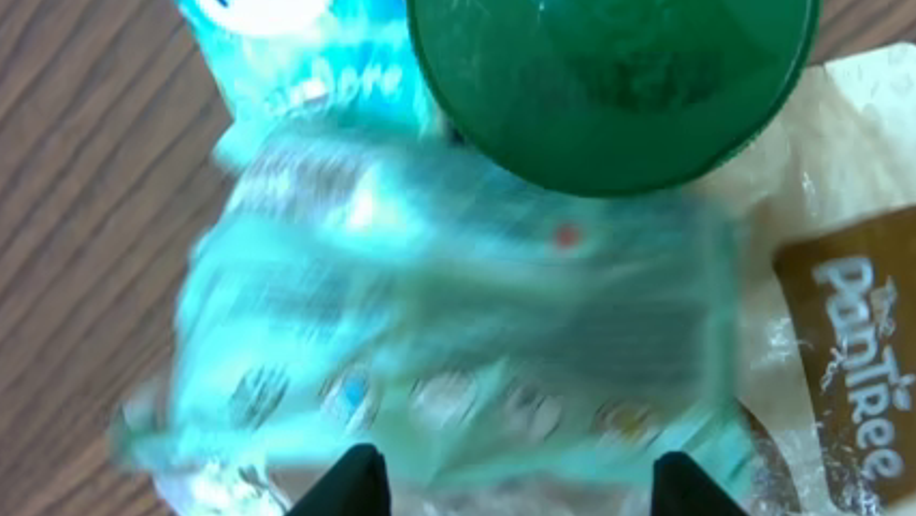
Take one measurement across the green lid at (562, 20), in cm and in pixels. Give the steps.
True size ~ 6.4 cm
Endpoints: (411, 20), (816, 20)
Apparent size = 816 - 411 = 405 px
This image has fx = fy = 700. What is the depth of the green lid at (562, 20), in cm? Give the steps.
Distance = focal length * true size / apparent size = 700 * 6.4 / 405 = 11.1 cm
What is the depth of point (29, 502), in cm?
22.6
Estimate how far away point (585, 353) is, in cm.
14.6
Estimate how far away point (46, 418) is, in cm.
22.0
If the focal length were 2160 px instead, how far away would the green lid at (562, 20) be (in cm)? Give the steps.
Distance = focal length * true size / apparent size = 2160 * 6.4 / 405 = 34.1 cm
